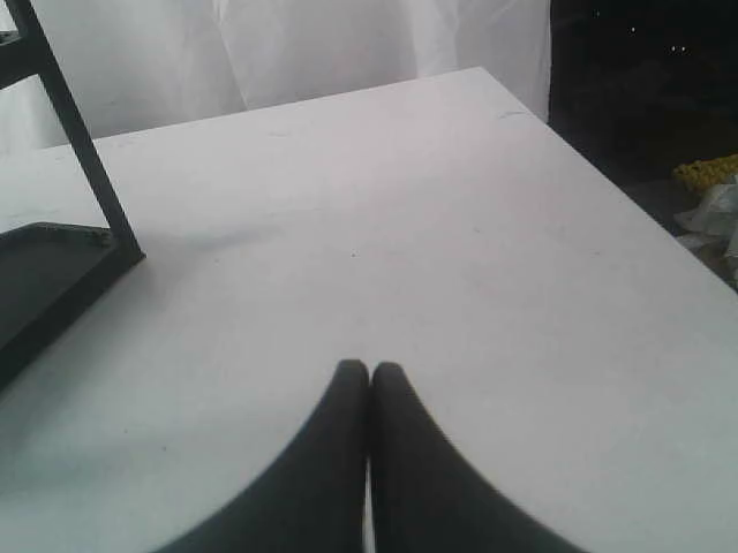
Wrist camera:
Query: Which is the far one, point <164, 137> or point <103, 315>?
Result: Point <164, 137>.
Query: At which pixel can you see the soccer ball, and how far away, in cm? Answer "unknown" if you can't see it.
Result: unknown
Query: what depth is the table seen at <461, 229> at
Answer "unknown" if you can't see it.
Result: ~46.9 centimetres.
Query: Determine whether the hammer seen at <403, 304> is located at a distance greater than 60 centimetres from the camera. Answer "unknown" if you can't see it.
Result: unknown
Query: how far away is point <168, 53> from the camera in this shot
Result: ~73.1 centimetres.
